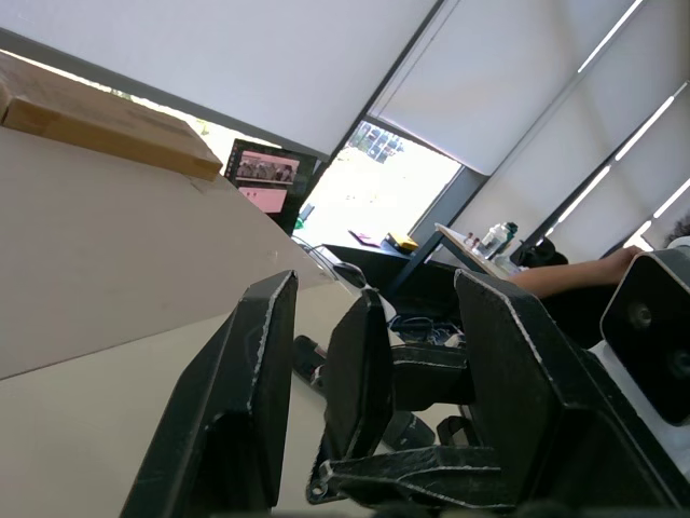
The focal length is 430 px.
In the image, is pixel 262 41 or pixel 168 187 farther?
pixel 262 41

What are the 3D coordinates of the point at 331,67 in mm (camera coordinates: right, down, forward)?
(-23, -405, 914)

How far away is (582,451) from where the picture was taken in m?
0.062

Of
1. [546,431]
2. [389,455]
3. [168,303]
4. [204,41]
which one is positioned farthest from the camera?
[204,41]

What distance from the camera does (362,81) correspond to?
1.003 m

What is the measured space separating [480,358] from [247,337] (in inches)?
1.88

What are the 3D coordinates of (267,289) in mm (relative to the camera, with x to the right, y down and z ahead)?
(-14, 7, 83)

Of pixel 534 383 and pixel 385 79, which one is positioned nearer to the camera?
pixel 534 383

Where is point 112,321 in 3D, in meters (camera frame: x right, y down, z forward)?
(-0.162, 0.047, 0.297)

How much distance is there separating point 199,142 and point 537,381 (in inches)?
25.48

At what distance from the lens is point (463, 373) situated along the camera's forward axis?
0.140m

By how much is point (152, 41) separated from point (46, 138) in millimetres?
252

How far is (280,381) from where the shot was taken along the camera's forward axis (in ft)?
0.250

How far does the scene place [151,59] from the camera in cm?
63.0

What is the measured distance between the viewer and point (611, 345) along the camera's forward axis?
0.137 meters

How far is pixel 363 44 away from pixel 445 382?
37.46 inches

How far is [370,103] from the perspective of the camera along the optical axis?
1.055 meters

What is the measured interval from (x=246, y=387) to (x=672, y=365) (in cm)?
12.2

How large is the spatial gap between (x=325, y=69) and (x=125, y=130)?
52.6 centimetres

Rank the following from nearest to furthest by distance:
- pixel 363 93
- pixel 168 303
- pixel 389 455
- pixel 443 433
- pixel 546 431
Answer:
pixel 546 431 → pixel 389 455 → pixel 443 433 → pixel 168 303 → pixel 363 93

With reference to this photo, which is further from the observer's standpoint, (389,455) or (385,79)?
(385,79)

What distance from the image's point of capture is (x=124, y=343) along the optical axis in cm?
28.8

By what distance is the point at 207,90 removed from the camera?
0.733 m
